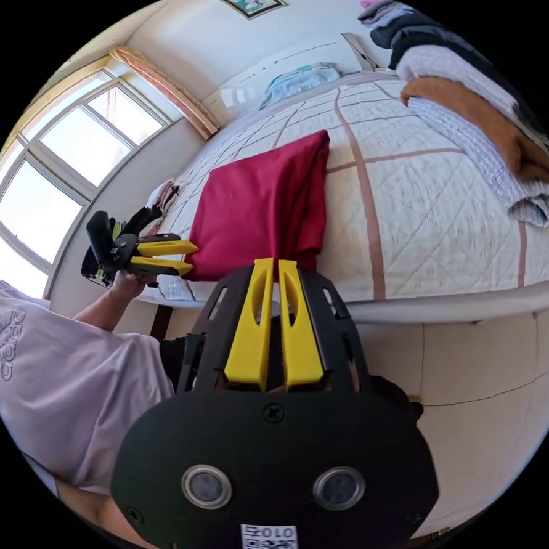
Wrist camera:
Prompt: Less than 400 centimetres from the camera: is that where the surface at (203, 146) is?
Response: Yes.

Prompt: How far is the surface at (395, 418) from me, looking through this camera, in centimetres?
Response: The range from the camera to the surface at (395, 418) is 3.6 centimetres.

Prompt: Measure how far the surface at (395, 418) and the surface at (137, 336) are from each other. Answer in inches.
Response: Measured in 3D, the distance from the surface at (395, 418) to the surface at (137, 336) is 18.3 inches.

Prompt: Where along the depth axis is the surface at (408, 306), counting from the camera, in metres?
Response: The surface at (408, 306) appears at a camera distance of 0.174 metres.

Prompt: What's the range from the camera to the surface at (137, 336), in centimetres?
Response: The surface at (137, 336) sits 31.1 centimetres from the camera.

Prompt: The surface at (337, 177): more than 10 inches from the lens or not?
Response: No.

